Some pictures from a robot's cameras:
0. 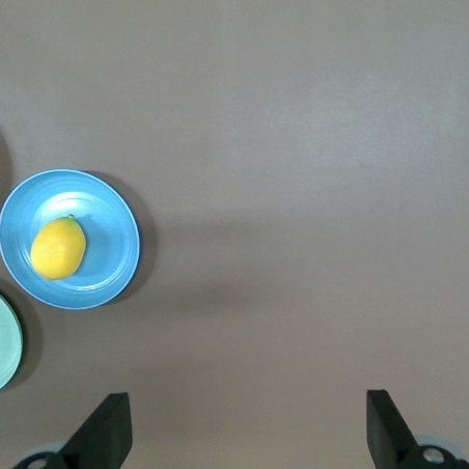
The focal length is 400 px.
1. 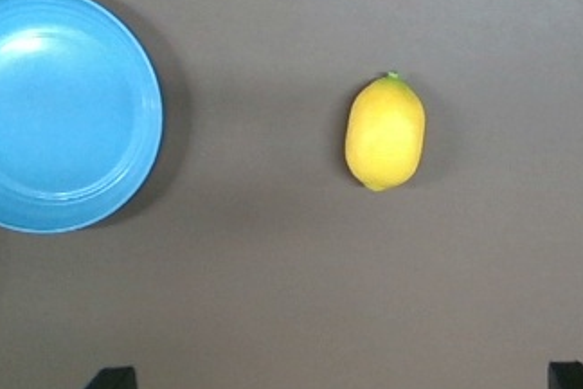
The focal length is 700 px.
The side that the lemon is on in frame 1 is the right.
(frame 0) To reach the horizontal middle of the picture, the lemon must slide right.
